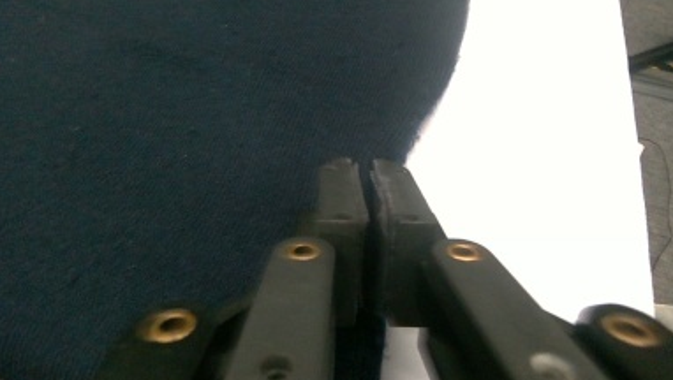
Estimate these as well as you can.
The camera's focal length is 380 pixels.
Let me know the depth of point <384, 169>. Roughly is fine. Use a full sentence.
The depth of point <384, 169> is 4 in.
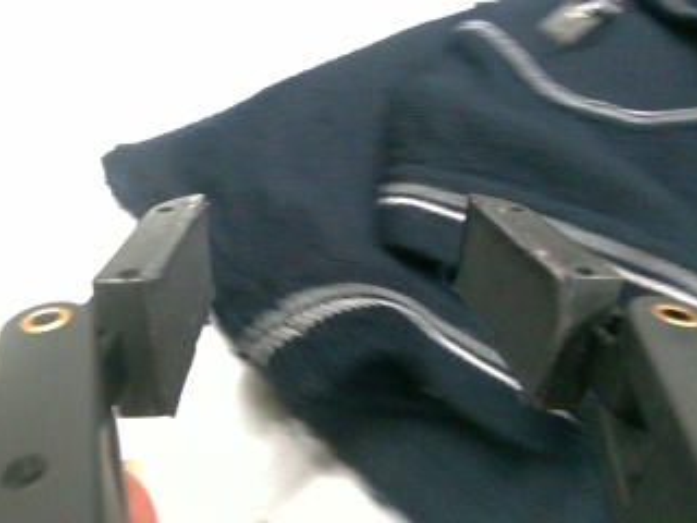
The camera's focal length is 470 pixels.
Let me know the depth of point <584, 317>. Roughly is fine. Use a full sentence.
The depth of point <584, 317> is 3 in.
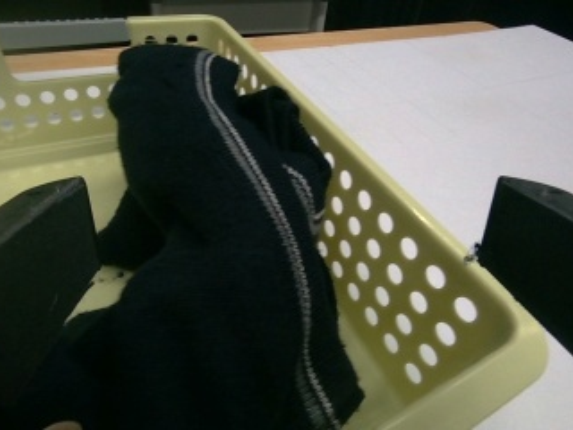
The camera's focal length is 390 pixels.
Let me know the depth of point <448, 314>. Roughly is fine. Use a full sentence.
The depth of point <448, 314> is 6 in.
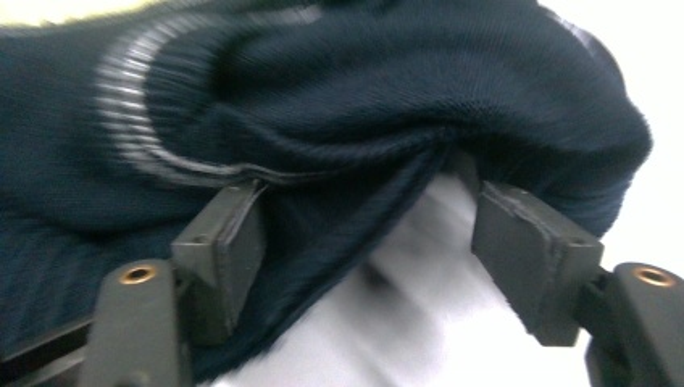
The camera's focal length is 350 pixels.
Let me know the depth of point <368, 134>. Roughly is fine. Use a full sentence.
The depth of point <368, 134> is 4 in.
